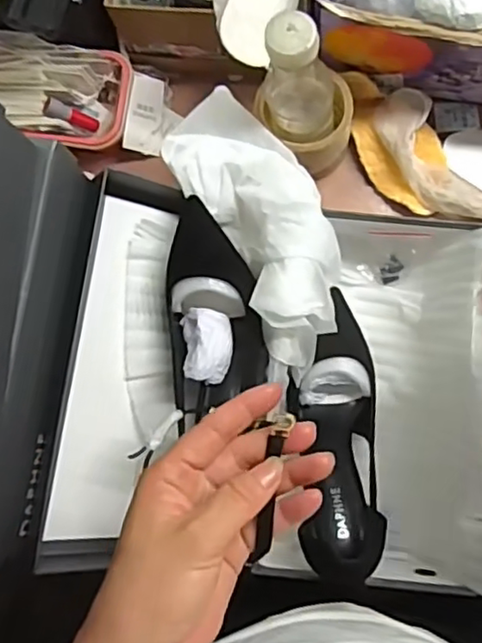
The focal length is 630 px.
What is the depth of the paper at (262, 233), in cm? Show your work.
Opposite edges: (191, 111), (312, 362)
Actual span ≈ 24.2 cm
Apparent span = √((312 - 191)² + (362 - 111)²) = 279 px
Depth = focal length · actual span / apparent span = 630 · 24.2 / 279 = 54.6 cm
